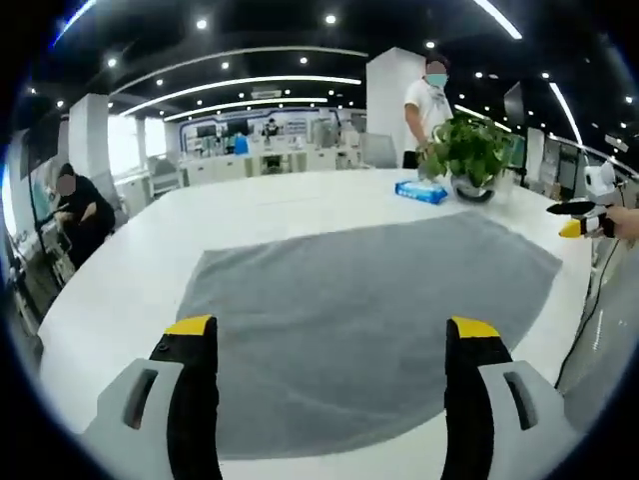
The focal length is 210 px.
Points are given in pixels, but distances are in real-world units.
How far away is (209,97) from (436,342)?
672.4 centimetres

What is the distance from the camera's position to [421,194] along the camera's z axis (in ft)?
2.03

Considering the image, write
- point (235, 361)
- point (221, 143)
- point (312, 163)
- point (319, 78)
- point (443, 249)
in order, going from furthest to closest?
point (221, 143) → point (319, 78) → point (312, 163) → point (443, 249) → point (235, 361)

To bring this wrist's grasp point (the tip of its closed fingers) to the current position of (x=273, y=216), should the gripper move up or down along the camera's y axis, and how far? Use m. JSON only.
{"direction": "up", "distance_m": 0.090}

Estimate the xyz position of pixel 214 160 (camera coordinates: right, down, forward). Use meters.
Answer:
(-1.424, -0.907, 2.286)

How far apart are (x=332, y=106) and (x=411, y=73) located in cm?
331.4

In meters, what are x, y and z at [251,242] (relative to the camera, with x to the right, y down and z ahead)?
(-0.144, 0.018, 0.383)

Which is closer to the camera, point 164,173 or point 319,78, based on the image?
point 164,173

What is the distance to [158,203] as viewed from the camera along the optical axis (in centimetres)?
69.5

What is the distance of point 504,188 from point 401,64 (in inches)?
135.16

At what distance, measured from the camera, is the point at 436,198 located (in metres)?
0.59

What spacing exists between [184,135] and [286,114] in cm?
319.2

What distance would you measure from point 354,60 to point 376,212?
5.00 metres

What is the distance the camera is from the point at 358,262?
12.66 inches

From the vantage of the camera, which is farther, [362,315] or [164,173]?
[164,173]

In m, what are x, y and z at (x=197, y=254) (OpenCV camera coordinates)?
(-0.243, 0.040, 0.341)

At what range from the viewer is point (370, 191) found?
0.72 metres

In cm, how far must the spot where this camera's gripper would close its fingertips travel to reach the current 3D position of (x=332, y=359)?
8.3

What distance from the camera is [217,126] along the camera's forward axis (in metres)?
4.77

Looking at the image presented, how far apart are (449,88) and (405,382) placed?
594.9 centimetres

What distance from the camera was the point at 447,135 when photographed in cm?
60.9

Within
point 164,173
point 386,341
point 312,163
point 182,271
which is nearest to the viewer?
point 386,341

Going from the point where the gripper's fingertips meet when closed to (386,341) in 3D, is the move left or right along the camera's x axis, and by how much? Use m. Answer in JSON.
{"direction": "right", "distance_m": 0.063}

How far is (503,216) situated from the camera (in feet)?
1.71

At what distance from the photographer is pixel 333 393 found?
13.9 cm

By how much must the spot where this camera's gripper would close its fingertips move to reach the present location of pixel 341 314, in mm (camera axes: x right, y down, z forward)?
(19, 41, 102)

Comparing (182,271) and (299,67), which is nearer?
(182,271)
